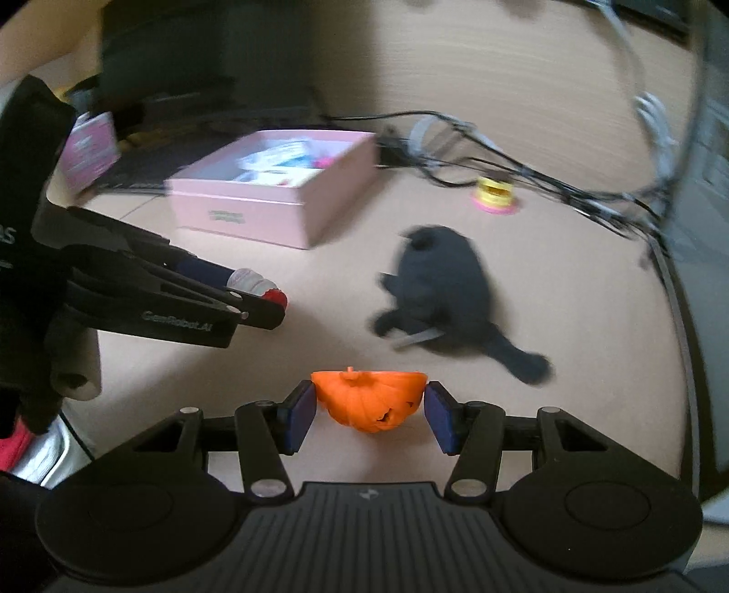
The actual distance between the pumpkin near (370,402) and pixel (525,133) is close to 0.45 m.
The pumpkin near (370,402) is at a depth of 0.13 m.
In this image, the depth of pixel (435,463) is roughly 0.17 m.
